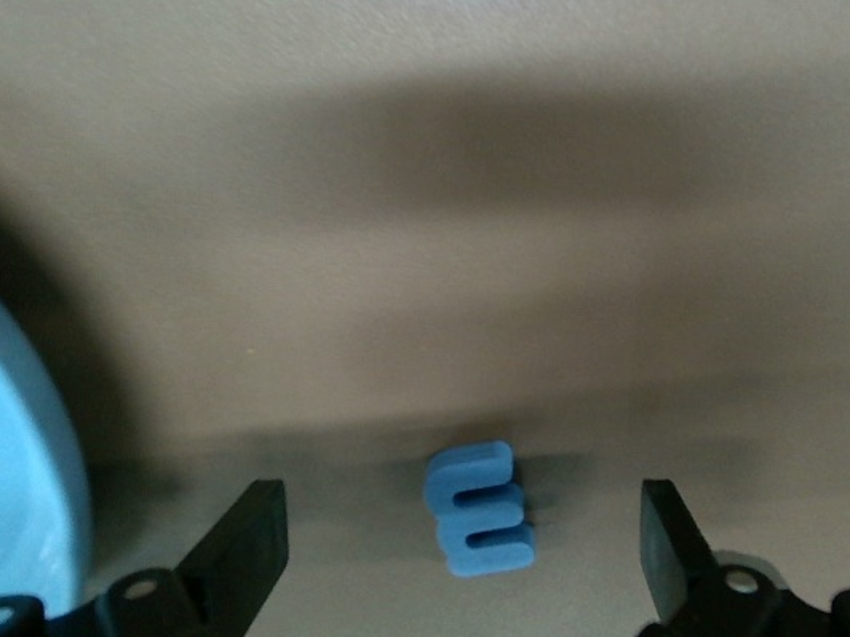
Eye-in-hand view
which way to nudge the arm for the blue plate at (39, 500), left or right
left
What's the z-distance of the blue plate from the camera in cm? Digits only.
14.4
